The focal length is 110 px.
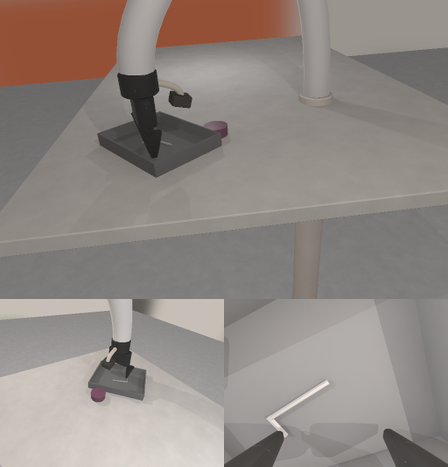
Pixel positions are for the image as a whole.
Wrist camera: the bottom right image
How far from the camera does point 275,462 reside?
121 mm

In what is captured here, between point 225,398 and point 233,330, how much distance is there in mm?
61

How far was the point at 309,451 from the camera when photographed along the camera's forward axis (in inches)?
4.57

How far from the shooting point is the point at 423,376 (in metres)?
0.090

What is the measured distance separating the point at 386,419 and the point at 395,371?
47 millimetres

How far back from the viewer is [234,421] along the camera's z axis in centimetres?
10.6

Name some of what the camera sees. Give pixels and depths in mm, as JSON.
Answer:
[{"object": "tray", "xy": [361, 367], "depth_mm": 89}, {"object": "hex key", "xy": [292, 404], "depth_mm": 95}]

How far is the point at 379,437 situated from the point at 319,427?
0.062 m

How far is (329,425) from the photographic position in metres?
0.106

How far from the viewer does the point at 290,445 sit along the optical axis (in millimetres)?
114

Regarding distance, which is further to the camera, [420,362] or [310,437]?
[310,437]

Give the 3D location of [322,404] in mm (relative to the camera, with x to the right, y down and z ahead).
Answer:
(-13, 20, 99)

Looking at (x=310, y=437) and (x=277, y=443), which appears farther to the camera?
(x=310, y=437)

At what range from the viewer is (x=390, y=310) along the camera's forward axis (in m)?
0.077

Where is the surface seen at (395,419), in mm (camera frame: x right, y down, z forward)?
(57, 35, 103)

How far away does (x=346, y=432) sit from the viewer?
4.25 inches
